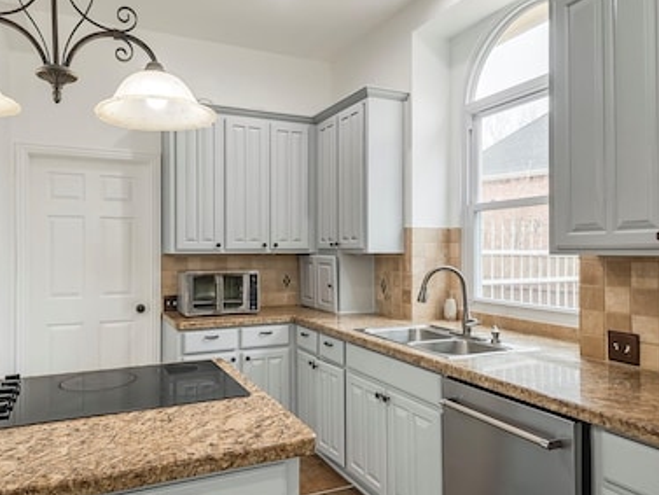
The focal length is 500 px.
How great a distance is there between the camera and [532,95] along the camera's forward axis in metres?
2.90

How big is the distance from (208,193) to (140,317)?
3.48ft

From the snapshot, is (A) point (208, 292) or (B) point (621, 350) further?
(A) point (208, 292)

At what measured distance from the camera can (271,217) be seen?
371cm

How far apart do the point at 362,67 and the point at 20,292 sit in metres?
2.94

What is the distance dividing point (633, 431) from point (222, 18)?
10.9ft

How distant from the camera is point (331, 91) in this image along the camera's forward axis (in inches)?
170

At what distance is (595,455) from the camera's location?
1569 mm

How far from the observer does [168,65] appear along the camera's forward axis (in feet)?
12.0

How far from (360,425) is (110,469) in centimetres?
188

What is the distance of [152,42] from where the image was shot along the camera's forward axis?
3.62 metres

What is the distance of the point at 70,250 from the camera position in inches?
135

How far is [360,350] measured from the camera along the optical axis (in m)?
2.74

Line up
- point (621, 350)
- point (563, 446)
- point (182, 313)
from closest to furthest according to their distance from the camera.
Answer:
1. point (563, 446)
2. point (621, 350)
3. point (182, 313)

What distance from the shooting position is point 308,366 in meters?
3.28

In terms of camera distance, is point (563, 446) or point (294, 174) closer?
point (563, 446)

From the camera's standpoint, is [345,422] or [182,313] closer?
[345,422]

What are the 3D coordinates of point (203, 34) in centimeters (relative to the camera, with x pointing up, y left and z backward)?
(159, 95, -370)

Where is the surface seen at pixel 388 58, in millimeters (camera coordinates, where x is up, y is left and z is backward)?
(1324, -403, -3581)

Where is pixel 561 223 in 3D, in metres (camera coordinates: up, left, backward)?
(0.10, -0.91, -2.06)

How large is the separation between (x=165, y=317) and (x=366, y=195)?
1.67m

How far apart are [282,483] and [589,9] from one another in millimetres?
1942

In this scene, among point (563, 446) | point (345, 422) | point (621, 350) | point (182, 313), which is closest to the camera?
point (563, 446)
